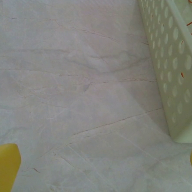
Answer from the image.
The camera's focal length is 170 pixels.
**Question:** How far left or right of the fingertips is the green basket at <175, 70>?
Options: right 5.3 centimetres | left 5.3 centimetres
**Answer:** right 5.3 centimetres

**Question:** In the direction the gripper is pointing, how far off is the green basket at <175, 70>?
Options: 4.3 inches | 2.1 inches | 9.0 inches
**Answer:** 2.1 inches

